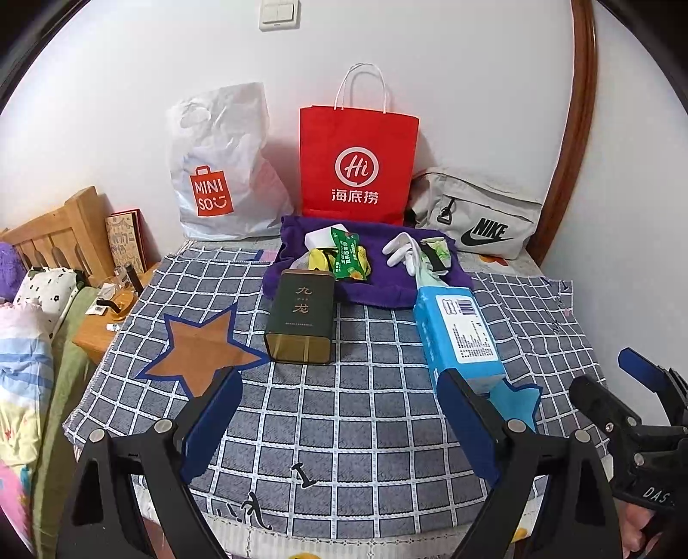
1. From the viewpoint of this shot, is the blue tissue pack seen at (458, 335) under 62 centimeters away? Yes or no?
Yes.
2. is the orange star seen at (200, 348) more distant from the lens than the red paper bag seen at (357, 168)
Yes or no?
No.
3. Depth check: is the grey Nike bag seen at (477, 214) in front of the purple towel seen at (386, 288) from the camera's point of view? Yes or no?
No.
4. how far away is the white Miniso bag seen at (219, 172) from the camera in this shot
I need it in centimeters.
It's roughly 39.1 centimeters from the lens.
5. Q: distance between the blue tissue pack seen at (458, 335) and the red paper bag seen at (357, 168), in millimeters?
The distance is about 362 millimeters.
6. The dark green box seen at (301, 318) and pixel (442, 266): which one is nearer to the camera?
The dark green box seen at (301, 318), by the look of it.
